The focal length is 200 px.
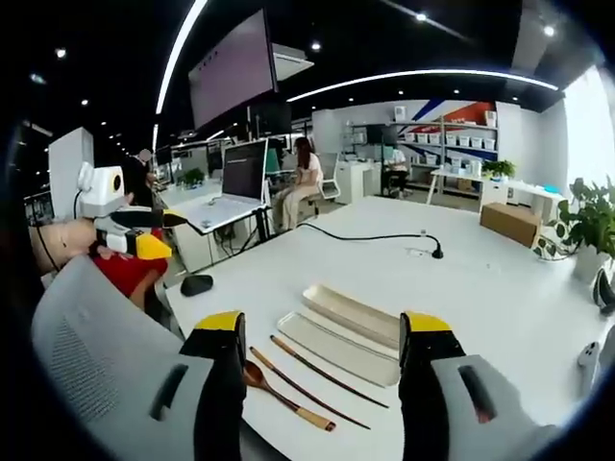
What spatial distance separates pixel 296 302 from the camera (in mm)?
417

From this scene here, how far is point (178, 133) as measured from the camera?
396.7 centimetres

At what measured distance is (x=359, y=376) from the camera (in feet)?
0.782

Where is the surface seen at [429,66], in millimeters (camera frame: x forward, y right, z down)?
(2653, 2195, -3133)

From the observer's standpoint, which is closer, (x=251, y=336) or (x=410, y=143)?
(x=251, y=336)

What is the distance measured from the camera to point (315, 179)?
250.1 centimetres

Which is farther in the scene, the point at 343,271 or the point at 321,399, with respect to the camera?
the point at 343,271

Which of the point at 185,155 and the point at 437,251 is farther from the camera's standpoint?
the point at 185,155

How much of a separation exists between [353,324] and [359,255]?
275 mm

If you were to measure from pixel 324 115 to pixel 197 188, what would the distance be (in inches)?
197.84

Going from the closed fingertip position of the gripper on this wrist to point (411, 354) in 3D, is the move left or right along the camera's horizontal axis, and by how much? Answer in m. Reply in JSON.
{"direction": "right", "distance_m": 0.029}

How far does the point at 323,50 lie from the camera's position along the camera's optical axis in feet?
8.772

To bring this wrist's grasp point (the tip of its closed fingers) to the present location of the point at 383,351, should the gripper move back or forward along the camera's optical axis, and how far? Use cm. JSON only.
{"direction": "forward", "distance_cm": 15.0}

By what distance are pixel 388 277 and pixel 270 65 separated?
0.691 metres

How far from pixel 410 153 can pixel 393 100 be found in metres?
1.822

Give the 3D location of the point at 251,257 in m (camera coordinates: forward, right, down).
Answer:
(0.613, -0.211, 0.104)

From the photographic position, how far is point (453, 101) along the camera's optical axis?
3.833 meters

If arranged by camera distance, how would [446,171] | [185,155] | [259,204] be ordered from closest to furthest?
1. [259,204]
2. [446,171]
3. [185,155]

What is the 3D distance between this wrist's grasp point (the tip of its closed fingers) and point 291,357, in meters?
0.231

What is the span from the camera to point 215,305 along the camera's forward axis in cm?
40.3

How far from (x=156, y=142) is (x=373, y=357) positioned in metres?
6.112

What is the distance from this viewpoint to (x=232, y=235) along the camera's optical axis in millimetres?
2540

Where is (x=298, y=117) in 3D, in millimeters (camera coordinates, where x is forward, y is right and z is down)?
(6434, -693, -3764)

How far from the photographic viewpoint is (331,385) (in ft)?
0.748

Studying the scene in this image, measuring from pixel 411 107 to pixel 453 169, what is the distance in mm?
3361

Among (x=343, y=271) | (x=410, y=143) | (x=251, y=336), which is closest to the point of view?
(x=251, y=336)

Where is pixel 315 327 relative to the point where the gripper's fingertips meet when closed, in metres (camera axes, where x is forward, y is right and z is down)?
(0.218, -0.016, 0.135)
